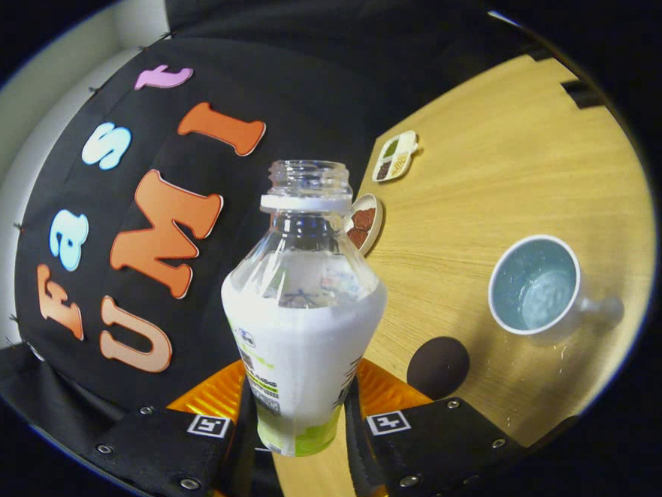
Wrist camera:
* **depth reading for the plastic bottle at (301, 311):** 0.071 m.
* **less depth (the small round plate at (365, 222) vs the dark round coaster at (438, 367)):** The dark round coaster.
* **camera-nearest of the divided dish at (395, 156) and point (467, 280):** Point (467, 280).
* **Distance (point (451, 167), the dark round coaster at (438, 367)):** 0.432 m.
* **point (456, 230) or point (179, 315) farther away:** Point (179, 315).
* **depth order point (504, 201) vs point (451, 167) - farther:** Point (451, 167).
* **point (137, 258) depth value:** 0.578 m.
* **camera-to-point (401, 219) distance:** 0.540 m.
